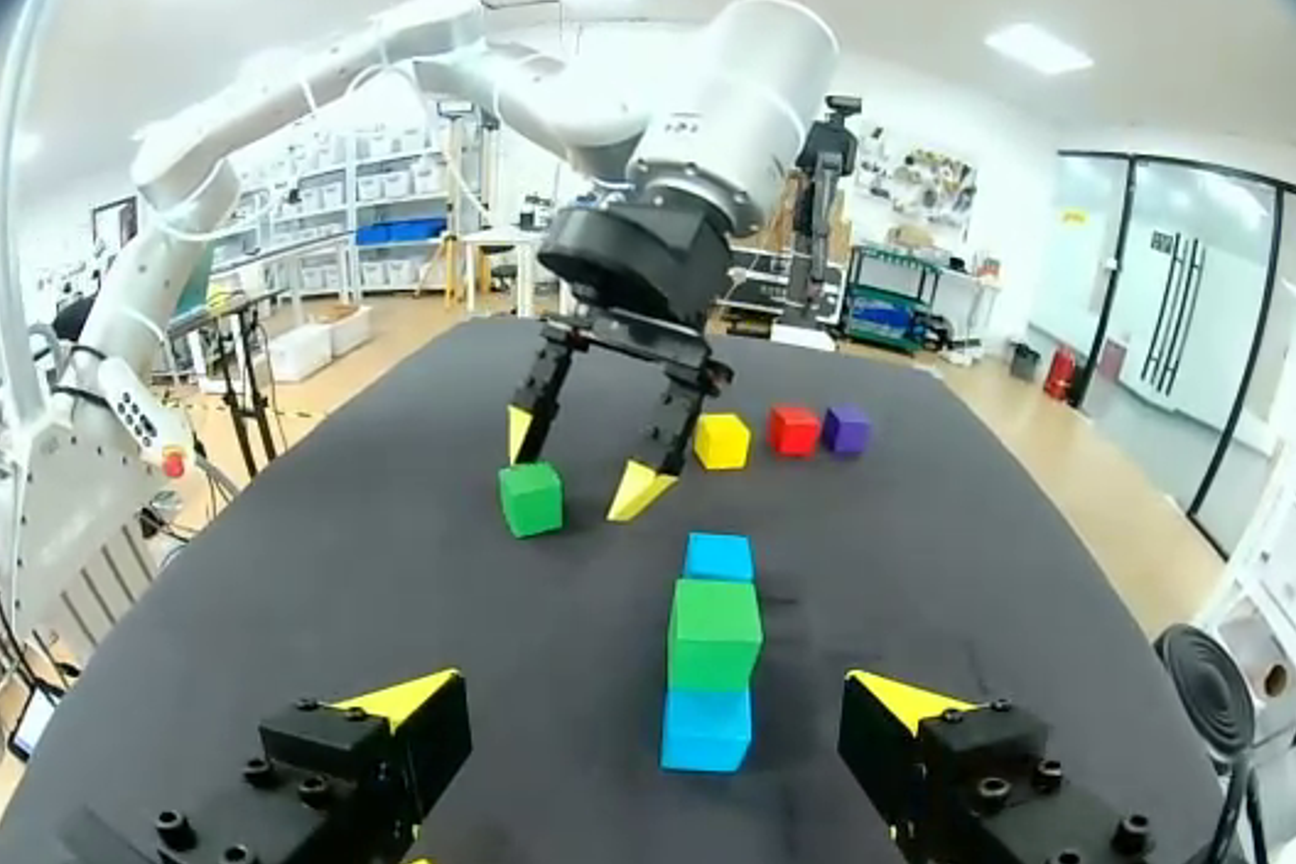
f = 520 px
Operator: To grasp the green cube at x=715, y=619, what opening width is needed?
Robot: ~3.1 centimetres.
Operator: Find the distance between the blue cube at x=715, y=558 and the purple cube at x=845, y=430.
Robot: ~22.3 centimetres.
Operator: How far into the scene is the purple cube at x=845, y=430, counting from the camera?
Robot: ~41.6 centimetres.
